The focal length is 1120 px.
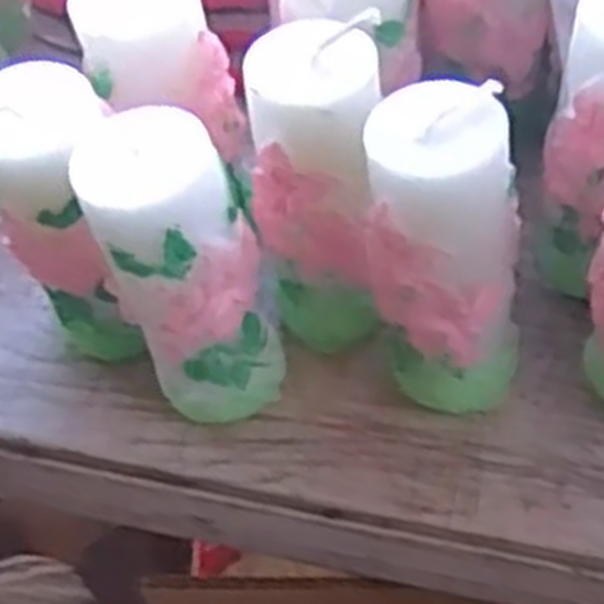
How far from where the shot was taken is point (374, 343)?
37.7 cm

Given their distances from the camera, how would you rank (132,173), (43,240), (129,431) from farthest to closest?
1. (129,431)
2. (43,240)
3. (132,173)

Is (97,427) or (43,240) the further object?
(97,427)

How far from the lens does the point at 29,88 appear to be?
1.032 feet

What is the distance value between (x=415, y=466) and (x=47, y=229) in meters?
0.134

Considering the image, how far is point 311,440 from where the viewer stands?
362mm

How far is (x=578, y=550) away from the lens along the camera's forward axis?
0.335 metres

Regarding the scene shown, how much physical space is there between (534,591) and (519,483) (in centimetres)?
3.5

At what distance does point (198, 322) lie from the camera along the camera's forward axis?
318 mm

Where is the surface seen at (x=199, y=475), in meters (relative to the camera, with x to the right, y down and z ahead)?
(-0.033, 0.057, 0.362)

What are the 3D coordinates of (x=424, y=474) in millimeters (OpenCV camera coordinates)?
(39, 55, 350)

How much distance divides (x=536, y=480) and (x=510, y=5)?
15.6 cm

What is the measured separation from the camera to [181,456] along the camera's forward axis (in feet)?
1.195

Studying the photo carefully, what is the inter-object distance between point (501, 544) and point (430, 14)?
0.587 ft

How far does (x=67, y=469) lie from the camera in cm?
38.2

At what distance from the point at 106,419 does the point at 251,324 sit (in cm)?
6.7

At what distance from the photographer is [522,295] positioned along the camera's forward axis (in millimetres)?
381

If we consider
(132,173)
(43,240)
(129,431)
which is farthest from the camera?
(129,431)

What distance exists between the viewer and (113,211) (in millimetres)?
287

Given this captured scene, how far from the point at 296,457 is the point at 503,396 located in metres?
0.070

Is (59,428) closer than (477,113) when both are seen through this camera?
No

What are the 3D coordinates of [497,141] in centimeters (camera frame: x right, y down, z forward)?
(5.1, -4.2, 29.4)

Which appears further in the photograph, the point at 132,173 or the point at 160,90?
the point at 160,90
